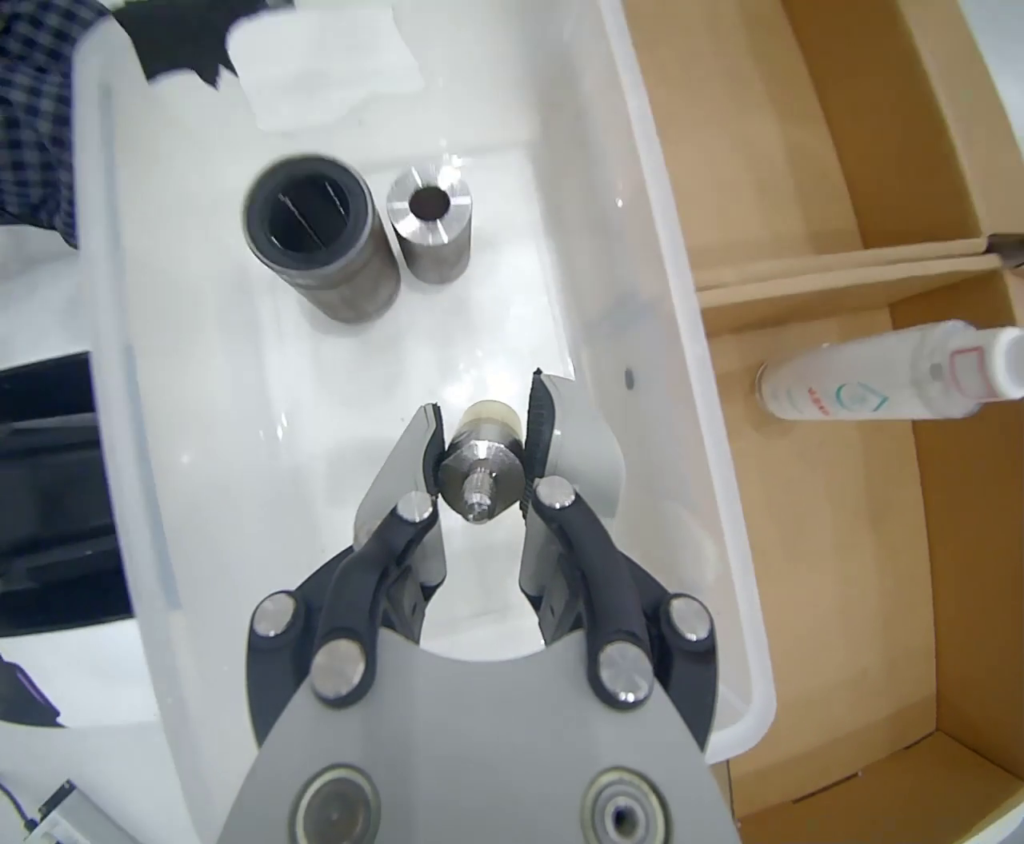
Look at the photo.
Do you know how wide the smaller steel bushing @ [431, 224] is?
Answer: The smaller steel bushing @ [431, 224] is approximately 3.6 cm in width.
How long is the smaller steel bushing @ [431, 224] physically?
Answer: The maximum extent of the smaller steel bushing @ [431, 224] is roughly 5.6 cm.
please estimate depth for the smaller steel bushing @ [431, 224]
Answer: The camera sees the smaller steel bushing @ [431, 224] at a depth of 16.9 cm.
